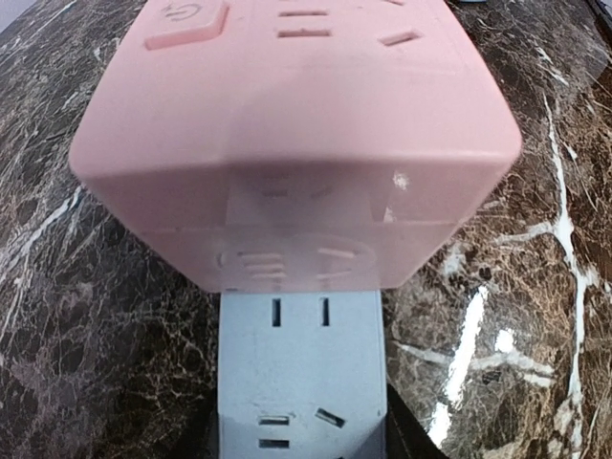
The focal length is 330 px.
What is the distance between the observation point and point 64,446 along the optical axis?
89mm

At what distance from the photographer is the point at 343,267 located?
0.219 feet

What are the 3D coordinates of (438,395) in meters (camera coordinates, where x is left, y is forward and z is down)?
(-0.049, 0.097, 0.057)

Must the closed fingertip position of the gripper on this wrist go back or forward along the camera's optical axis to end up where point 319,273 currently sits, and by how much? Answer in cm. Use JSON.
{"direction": "back", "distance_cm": 2.1}

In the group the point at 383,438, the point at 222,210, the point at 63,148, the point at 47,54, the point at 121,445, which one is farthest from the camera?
the point at 47,54

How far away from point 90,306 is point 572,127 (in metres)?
0.27

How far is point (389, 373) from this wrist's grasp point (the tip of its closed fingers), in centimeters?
3.1

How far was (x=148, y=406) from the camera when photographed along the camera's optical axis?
9.8cm

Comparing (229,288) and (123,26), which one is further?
(123,26)

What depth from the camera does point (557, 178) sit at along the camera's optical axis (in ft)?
0.43

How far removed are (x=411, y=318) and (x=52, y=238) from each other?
0.16m

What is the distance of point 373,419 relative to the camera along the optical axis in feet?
0.24

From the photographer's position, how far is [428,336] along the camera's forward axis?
4.17 inches

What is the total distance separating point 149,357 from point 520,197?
17.0 cm

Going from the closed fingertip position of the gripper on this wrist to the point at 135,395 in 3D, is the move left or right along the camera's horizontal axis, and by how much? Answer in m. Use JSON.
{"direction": "left", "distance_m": 0.062}

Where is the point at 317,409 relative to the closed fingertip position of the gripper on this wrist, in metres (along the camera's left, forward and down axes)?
(-0.003, -0.018, -0.009)

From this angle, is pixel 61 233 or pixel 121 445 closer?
pixel 121 445

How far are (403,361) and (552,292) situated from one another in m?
0.07

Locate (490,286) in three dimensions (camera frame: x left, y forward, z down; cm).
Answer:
(-7.5, 11.2, 2.2)

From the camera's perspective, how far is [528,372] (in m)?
0.10

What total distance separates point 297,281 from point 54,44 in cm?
30.9

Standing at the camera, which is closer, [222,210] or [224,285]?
[222,210]

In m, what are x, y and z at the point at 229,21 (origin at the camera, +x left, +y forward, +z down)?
(0.010, 0.042, -0.032)

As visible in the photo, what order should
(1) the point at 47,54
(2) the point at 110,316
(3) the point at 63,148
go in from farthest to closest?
(1) the point at 47,54 > (3) the point at 63,148 > (2) the point at 110,316

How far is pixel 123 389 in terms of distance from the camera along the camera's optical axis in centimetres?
10.0

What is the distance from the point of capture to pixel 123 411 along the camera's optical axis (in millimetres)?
96
